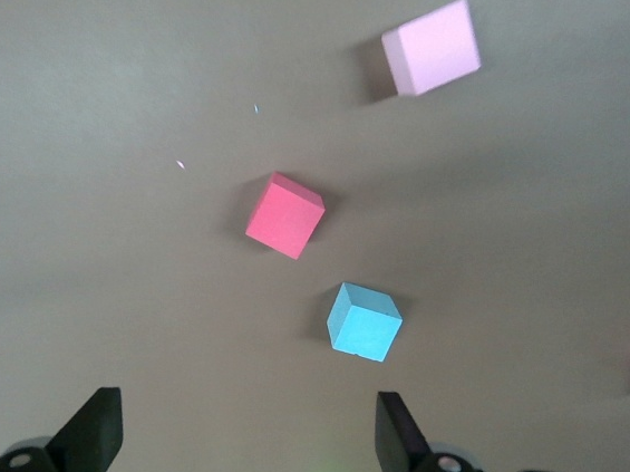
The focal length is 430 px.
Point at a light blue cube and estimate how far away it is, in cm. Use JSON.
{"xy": [364, 320], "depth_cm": 47.9}
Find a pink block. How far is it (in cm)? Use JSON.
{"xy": [430, 50], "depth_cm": 37.6}
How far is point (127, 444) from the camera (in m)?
0.60
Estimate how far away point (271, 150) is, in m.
0.46
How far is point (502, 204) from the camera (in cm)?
48.9
